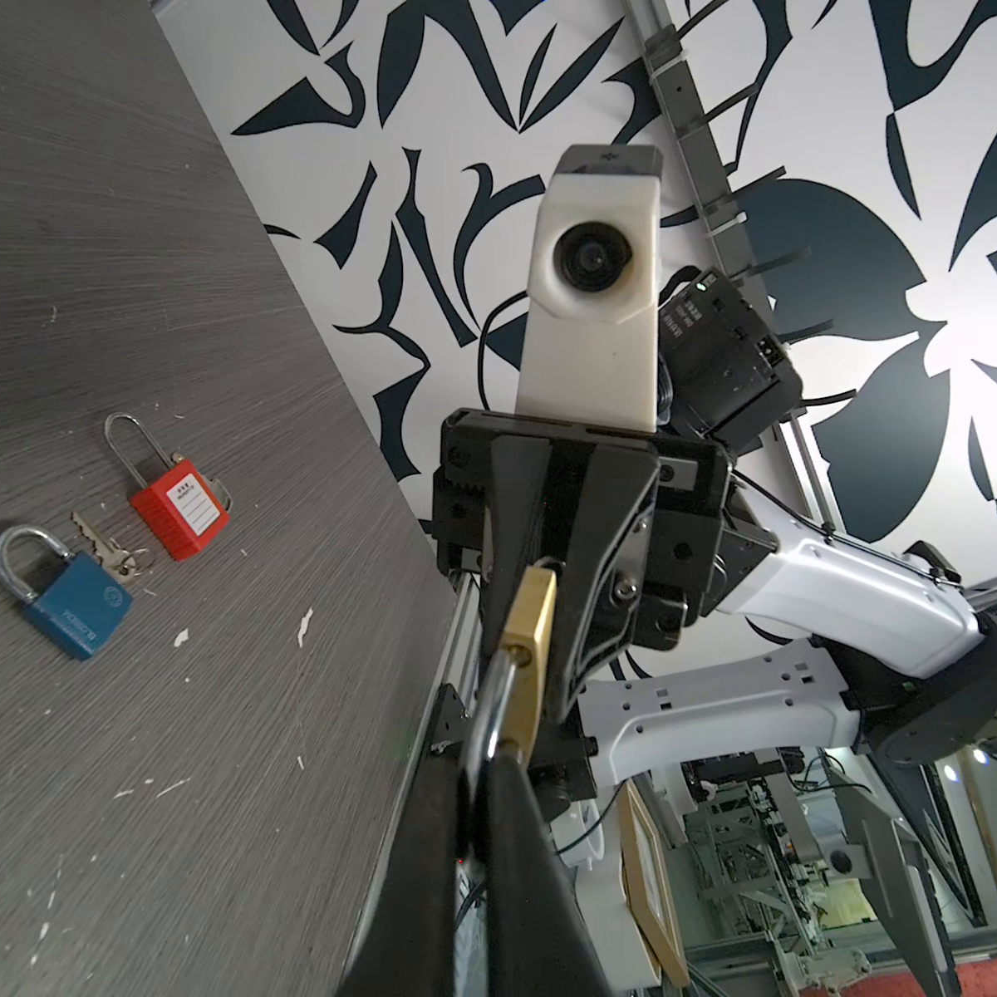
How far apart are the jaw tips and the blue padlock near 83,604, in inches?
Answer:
9.7
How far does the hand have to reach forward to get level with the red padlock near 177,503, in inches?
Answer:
9.0
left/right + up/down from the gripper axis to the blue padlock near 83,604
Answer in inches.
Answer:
left by 7.0, down by 3.2
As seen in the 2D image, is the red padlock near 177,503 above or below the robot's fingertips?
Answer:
above
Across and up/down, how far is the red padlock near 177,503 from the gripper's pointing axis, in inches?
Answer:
left by 6.6, down by 2.9
